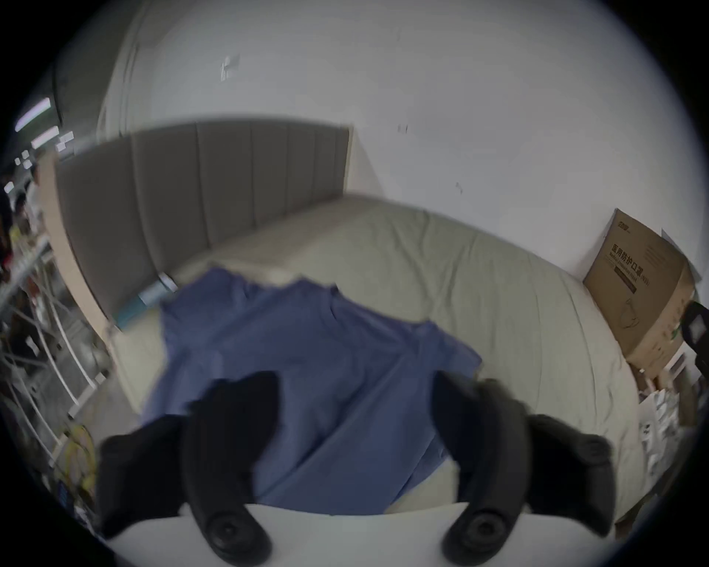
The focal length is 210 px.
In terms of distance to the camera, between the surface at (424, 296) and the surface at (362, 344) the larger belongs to the surface at (424, 296).
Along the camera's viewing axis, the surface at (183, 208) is 0.346m out.
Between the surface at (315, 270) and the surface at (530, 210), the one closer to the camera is the surface at (315, 270).
